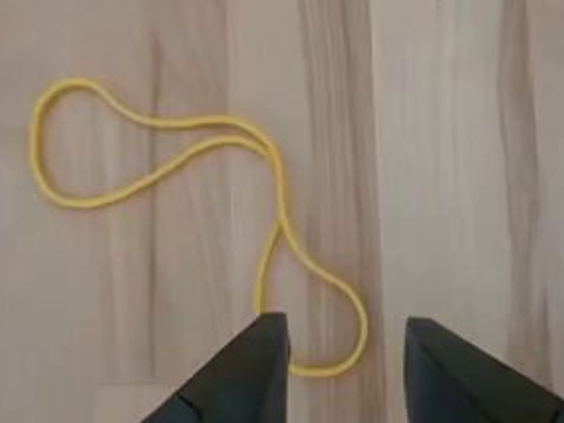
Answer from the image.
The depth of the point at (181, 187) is 207 mm.
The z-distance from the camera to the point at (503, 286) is 186 mm.
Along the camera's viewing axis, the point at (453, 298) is 188 mm out.
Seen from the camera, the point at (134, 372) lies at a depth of 202 mm.
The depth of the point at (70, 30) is 222 mm.
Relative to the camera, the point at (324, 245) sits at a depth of 197 mm.
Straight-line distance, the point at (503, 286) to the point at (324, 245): 54 mm.
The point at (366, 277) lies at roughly 193 mm from the camera.
